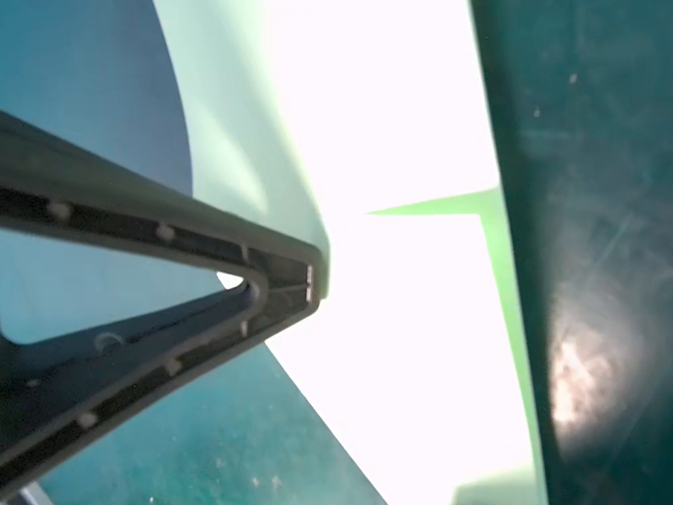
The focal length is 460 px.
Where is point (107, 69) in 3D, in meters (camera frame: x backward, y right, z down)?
(-0.172, -0.070, -0.055)

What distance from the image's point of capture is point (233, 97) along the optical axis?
0.394 feet

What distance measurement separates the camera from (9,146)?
0.271 ft

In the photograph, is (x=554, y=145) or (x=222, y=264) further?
(x=222, y=264)

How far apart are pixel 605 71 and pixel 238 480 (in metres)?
0.151

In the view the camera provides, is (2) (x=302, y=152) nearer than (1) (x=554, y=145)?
No

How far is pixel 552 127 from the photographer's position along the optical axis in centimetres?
6.6

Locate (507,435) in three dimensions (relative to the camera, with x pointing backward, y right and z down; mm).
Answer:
(-77, 31, 31)

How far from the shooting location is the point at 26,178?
0.268 ft

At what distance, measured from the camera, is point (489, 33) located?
0.071m

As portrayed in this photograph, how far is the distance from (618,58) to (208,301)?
0.287 feet

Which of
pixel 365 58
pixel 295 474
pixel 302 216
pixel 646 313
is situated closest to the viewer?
pixel 646 313

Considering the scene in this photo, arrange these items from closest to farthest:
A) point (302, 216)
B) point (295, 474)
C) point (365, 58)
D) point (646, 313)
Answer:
point (646, 313)
point (365, 58)
point (302, 216)
point (295, 474)

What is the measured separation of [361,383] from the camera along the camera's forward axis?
4.11 inches

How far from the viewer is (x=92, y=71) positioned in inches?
7.15

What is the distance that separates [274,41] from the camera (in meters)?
0.104

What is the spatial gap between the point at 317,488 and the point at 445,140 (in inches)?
3.71

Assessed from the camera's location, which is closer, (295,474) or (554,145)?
(554,145)

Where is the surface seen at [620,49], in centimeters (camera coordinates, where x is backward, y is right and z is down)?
(-5.7, 3.9, -2.6)

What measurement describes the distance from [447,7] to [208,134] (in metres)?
0.077

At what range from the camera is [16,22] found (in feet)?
0.741

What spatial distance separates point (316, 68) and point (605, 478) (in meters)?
0.089

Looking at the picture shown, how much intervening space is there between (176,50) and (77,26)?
70 millimetres
